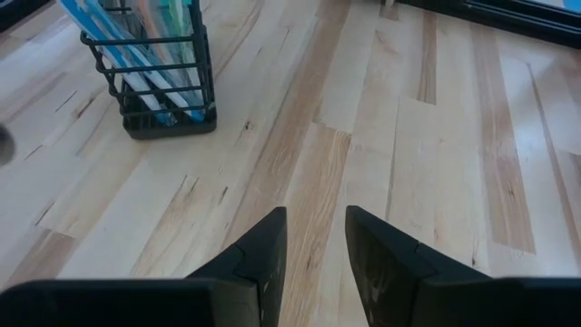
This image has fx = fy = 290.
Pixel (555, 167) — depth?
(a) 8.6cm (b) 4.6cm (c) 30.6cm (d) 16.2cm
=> (c) 30.6cm
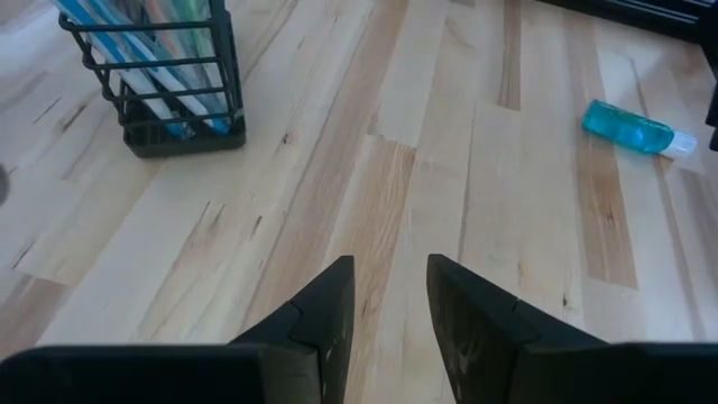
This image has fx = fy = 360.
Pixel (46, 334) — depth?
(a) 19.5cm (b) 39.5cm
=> (a) 19.5cm
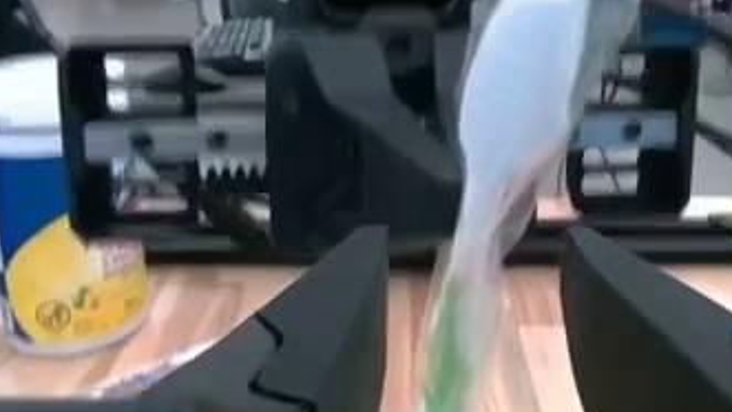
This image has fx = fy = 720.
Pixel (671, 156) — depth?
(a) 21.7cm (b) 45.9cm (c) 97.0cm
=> (a) 21.7cm
